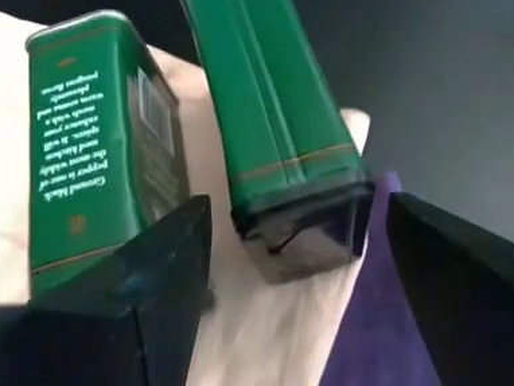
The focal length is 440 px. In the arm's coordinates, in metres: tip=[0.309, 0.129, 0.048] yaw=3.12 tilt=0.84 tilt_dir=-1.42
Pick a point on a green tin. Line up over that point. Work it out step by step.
Green tin: at (298, 176)
Going straight down, the gripper lands at: (297, 219)
Gap right in the picture ≈ 0.002 m
Gap up in the picture ≈ 0.003 m
Picture right, in the arm's axes = (cos(yaw), sin(yaw)) = (cos(3.12), sin(3.12)) = (-1.000, 0.022)
Picture up, in the arm's axes = (-sin(yaw), cos(yaw)) = (-0.022, -1.000)
Move = gap right * picture right + gap up * picture up = 0.002 * (-1.000, 0.022) + 0.003 * (-0.022, -1.000) = (-0.002, -0.003) m
New position = tip + move = (0.309, 0.129) + (-0.002, -0.003) = (0.307, 0.126) m
Length of the move = sqrt((-0.002)^2 + (-0.003)^2) = 0.004 m
Already lined up (within 0.02 m)? 0.004 < 0.02, so yes
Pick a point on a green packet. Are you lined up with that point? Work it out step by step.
Green packet: at (109, 179)
Going straight down, the gripper lands at: (297, 219)
Gap right in the picture ≈ -0.045 m
Gap up in the picture ≈ 0.008 m
Picture right, in the arm's axes = (cos(yaw), sin(yaw)) = (cos(3.12), sin(3.12)) = (-1.000, 0.022)
Picture up, in the arm's axes = (-sin(yaw), cos(yaw)) = (-0.022, -1.000)
Move = gap right * picture right + gap up * picture up = -0.045 * (-1.000, 0.022) + 0.008 * (-0.022, -1.000) = (0.045, -0.009) m
New position = tip + move = (0.309, 0.129) + (0.045, -0.009) = (0.354, 0.120) m
Length of the move = sqrt(0.045^2 + (-0.009)^2) = 0.046 m
Lined up (within 0.02 m)? 0.046 >= 0.02, so no
